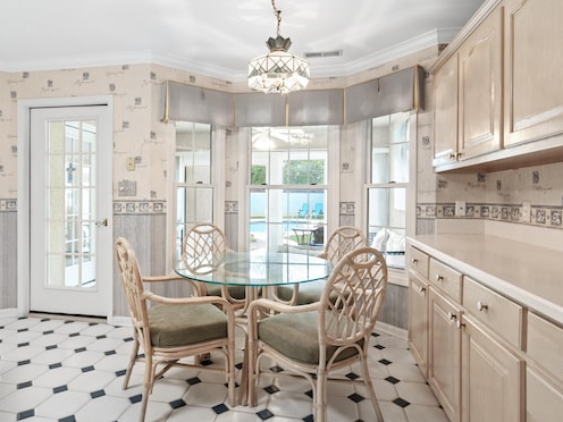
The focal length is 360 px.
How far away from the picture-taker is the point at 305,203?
3.67 meters

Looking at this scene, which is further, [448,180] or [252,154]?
[252,154]

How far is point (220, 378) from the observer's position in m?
2.37

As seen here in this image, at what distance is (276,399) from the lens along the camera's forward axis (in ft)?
7.00

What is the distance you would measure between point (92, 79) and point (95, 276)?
74.3 inches

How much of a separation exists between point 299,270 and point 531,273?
1.22m

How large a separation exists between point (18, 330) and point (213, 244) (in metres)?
1.88

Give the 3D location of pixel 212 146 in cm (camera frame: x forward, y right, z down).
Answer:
(368, -72, -67)

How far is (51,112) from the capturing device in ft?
11.1

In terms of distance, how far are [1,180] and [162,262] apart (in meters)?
1.78

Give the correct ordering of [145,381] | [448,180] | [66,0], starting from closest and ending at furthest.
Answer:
[145,381] → [66,0] → [448,180]

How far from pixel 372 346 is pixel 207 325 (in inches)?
60.6

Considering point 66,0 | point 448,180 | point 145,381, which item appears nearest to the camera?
point 145,381

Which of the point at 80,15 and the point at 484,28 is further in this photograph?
the point at 80,15

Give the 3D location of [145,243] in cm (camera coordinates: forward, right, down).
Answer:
(326, -126, 30)

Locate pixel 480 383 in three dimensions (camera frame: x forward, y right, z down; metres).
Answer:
(1.50, 0.80, 0.69)

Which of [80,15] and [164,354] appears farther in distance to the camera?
[80,15]

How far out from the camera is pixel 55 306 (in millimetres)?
3464

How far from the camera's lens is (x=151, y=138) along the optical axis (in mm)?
3216

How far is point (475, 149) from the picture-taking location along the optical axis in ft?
7.04

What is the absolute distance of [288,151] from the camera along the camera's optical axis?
12.1ft

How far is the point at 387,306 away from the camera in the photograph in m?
3.23

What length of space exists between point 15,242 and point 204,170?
1985 millimetres
